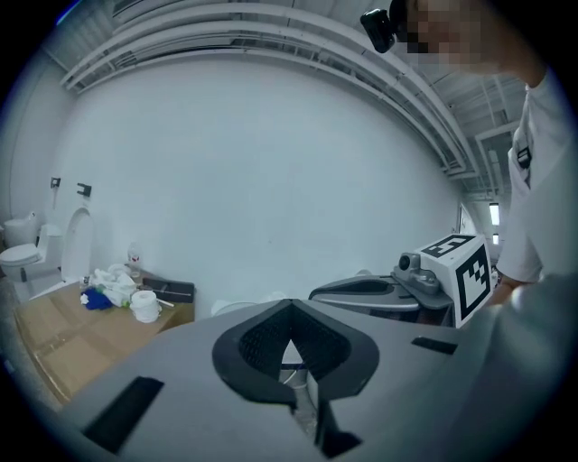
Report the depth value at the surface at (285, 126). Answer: The surface at (285, 126) lies at roughly 30.4in from the camera.
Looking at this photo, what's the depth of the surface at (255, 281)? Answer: The camera depth at the surface at (255, 281) is 30.7in.
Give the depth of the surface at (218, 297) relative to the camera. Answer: The surface at (218, 297) sits 29.1in from the camera.
